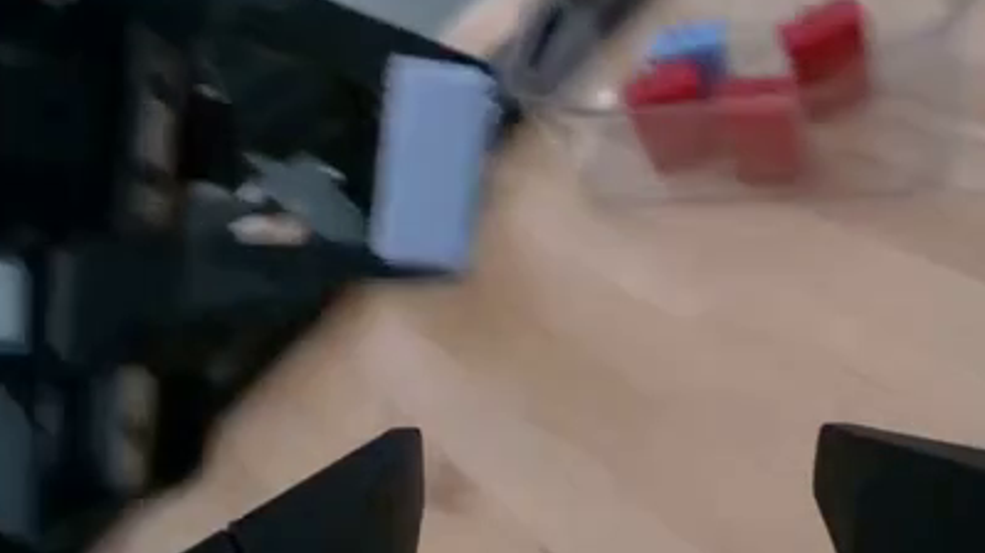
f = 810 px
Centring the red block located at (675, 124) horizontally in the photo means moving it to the left.
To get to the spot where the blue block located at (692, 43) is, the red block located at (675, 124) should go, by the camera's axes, 0 inches right, 2 inches up and 0 inches forward.
